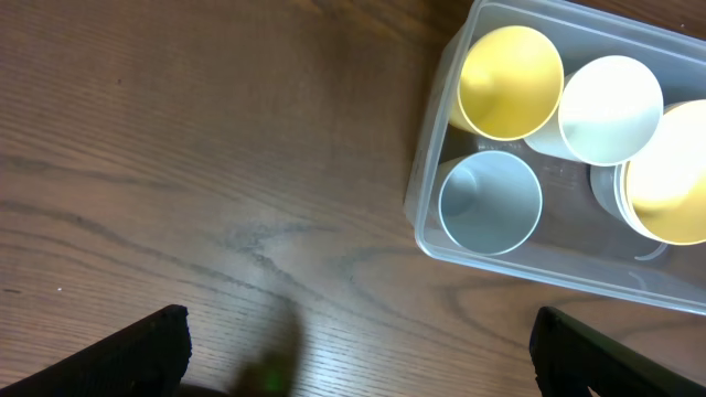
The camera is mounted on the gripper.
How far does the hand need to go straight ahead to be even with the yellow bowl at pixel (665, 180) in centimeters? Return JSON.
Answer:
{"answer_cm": 23.7}
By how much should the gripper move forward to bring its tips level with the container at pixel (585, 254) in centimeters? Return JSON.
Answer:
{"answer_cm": 23.0}
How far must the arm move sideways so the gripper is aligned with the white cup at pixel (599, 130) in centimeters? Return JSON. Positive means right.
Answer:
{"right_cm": 18.5}
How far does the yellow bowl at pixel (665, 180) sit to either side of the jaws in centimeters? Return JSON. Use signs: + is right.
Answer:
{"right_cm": 29.1}
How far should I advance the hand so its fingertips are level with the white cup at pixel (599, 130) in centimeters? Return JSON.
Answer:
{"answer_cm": 19.5}
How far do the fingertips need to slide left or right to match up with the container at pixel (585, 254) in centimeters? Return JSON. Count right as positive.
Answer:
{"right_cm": 23.4}
